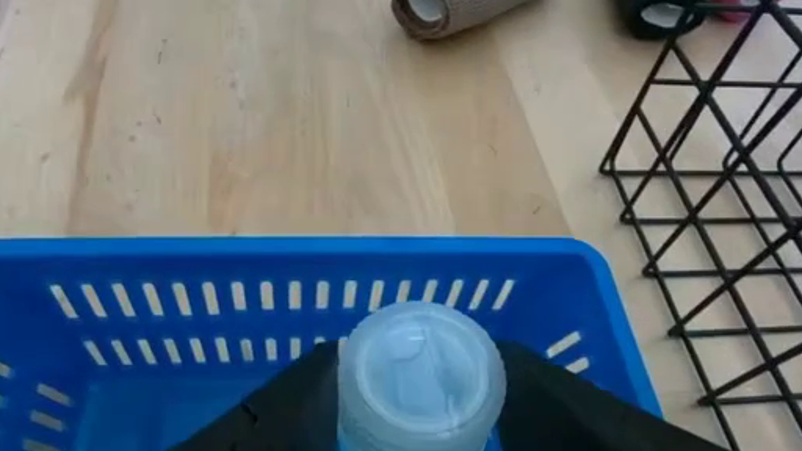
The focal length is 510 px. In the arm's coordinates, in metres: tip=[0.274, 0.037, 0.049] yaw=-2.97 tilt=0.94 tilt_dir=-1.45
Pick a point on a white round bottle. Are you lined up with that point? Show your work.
White round bottle: pixel (420, 390)
Going straight down, the gripper lands at: (413, 359)
Error right in the picture ~ -0.001 m
Error up in the picture ~ -0.010 m
Picture right, in the arm's axes = (cos(yaw), sin(yaw)) = (cos(-2.97), sin(-2.97)) = (-0.985, -0.171)
Picture up, in the arm's axes = (-sin(yaw), cos(yaw)) = (0.171, -0.985)
Move = error right * picture right + error up * picture up = -0.001 * (-0.985, -0.171) + (-0.010) * (0.171, -0.985) = (-0.001, 0.010) m
New position = tip + move = (0.274, 0.037) + (-0.001, 0.010) = (0.273, 0.047) m
Distance to move = sqrt((-0.001)**2 + 0.010**2) = 0.010 m
Lined up (within 0.02 m)? 0.010 < 0.02, so yes
